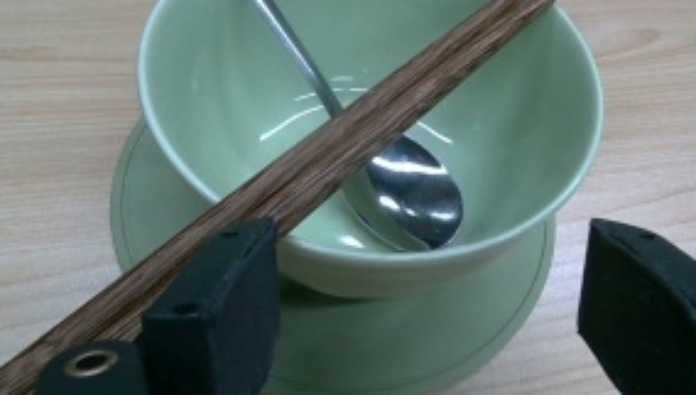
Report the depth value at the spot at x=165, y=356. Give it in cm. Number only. 6.8
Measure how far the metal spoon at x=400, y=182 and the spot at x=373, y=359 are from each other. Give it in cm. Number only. 5.5
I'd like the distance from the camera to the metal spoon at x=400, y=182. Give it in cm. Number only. 16.3
